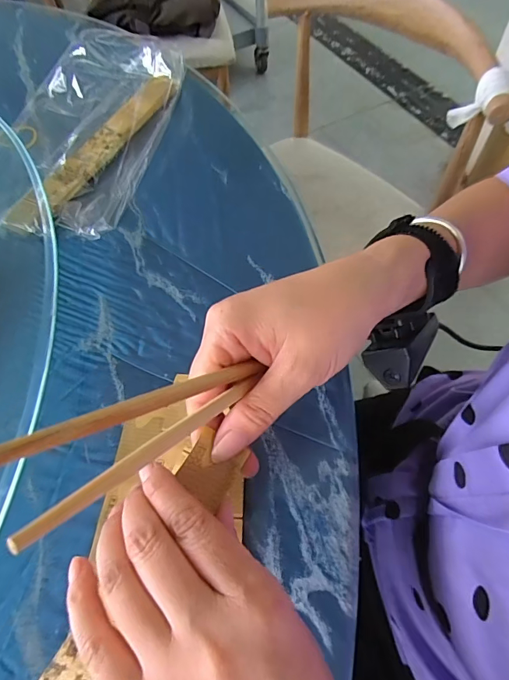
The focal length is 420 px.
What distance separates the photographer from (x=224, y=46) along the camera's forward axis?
115.4cm

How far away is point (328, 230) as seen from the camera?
812 mm

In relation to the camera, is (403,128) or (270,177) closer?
(270,177)

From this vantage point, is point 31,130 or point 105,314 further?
point 31,130

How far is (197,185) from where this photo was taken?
42.5 centimetres

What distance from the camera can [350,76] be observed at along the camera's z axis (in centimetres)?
165.8

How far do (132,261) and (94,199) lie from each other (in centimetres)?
8.6

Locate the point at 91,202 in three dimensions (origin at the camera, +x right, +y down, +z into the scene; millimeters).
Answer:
(-160, -135, 405)

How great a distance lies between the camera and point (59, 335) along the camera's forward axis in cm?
35.1

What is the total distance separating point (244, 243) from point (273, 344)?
20.1cm

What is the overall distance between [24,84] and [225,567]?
620mm

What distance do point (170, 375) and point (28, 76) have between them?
49.1 centimetres

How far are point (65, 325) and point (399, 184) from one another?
1468 mm

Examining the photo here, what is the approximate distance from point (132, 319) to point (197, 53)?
109.5 cm

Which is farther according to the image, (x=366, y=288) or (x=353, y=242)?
(x=353, y=242)

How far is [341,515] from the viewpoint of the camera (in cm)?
27.7

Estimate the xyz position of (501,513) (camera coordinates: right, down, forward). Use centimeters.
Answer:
(13.4, 9.4, 23.4)

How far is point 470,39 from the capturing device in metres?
0.616

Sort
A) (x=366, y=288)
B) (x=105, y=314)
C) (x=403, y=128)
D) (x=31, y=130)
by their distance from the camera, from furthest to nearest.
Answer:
(x=403, y=128), (x=31, y=130), (x=105, y=314), (x=366, y=288)

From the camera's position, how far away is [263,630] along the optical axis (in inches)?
6.19

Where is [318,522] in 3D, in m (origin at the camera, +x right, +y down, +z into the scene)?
(0.041, 0.116, 0.276)

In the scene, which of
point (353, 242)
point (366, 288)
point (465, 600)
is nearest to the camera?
point (366, 288)

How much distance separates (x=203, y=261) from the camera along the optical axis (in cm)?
37.8
